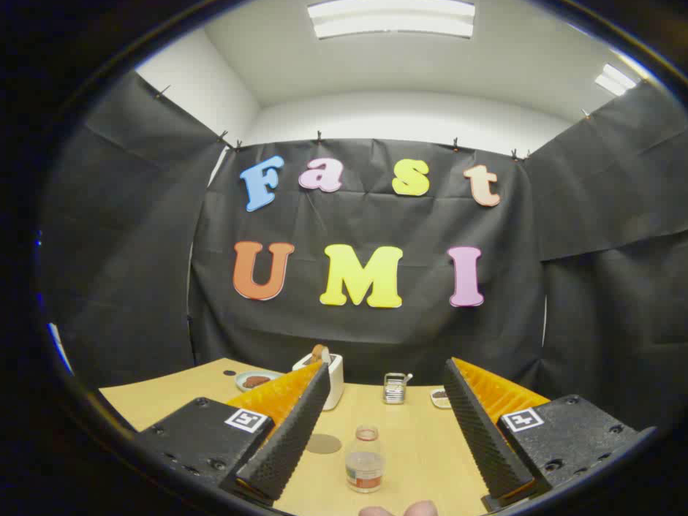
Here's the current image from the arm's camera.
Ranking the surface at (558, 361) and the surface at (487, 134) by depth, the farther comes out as the surface at (487, 134).
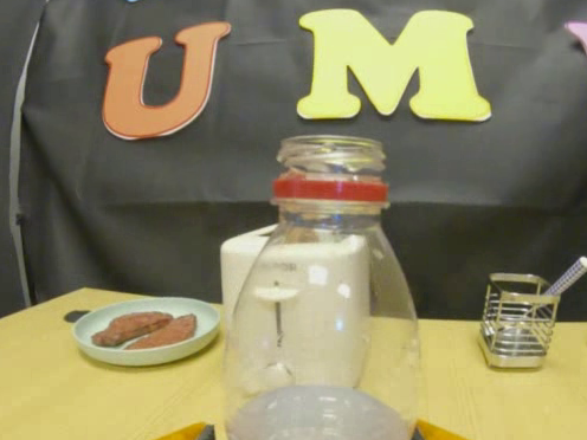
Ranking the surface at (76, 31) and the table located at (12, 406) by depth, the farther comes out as the surface at (76, 31).
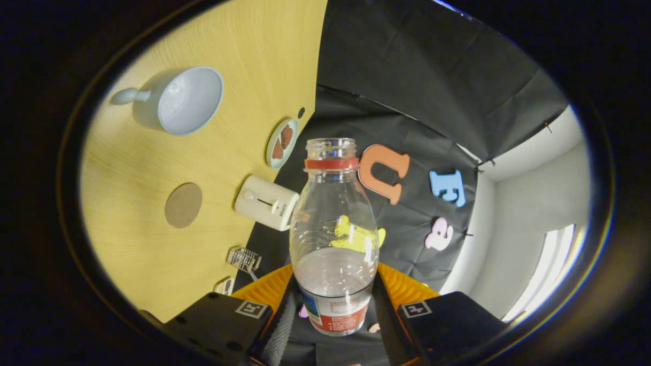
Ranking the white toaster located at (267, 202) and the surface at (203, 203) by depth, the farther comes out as the white toaster located at (267, 202).
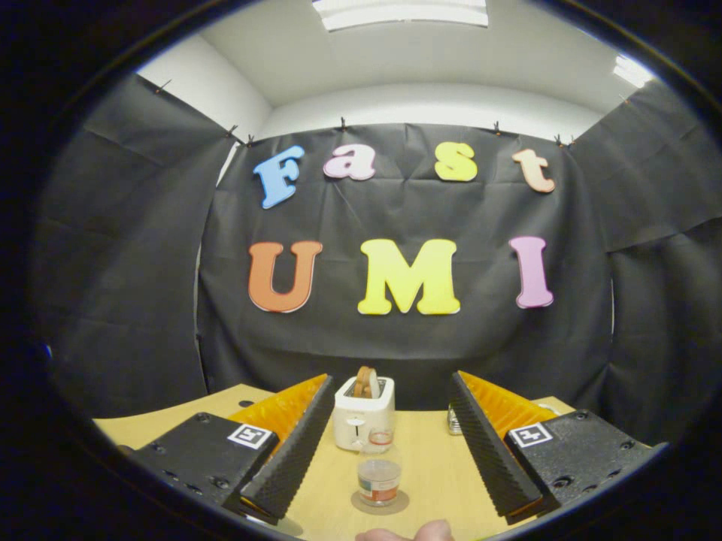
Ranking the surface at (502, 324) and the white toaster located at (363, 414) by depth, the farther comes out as the surface at (502, 324).
